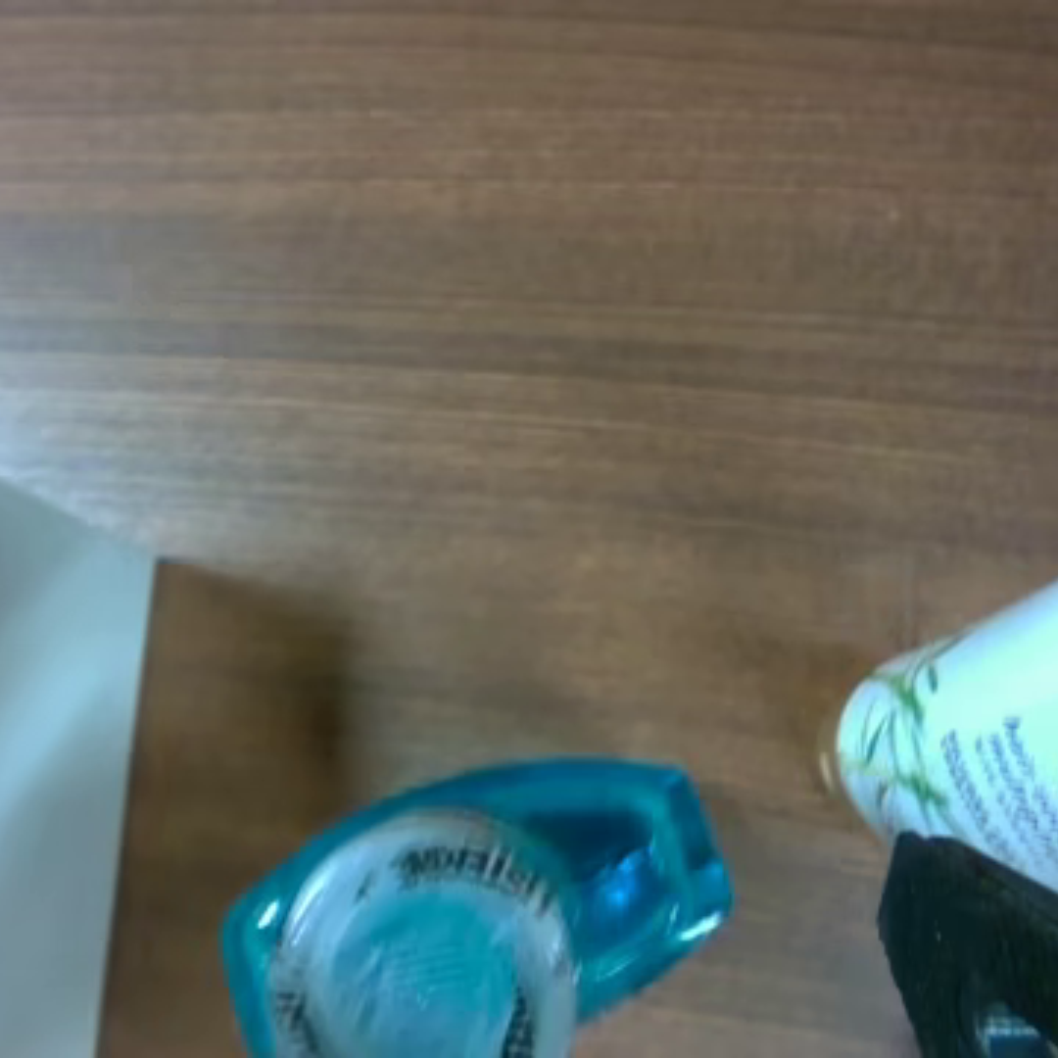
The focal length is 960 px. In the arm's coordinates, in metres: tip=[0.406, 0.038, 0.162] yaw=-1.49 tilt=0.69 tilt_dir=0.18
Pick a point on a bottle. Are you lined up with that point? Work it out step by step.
Bottle: pixel (495, 900)
Spot straight below the gripper: (453, 876)
Offset right in the picture ≈ 0.005 m
Offset up in the picture ≈ -0.002 m
Picture right, in the arm's axes = (cos(yaw), sin(yaw)) = (cos(-1.49), sin(-1.49)) = (0.081, -0.997)
Picture up, in the arm's axes = (-sin(yaw), cos(yaw)) = (0.997, 0.081)
Move = offset right × picture right + offset up × picture up = 0.005 × (0.081, -0.997) + (-0.002) × (0.997, 0.081) = (-0.002, -0.005) m
Goal = tip + move = (0.406, 0.038) + (-0.002, -0.005) = (0.404, 0.033) m
Length of the move = √((-0.002)² + (-0.005)²) = 0.005 m
Lined up (within 0.02 m)? 0.005 < 0.02, so yes
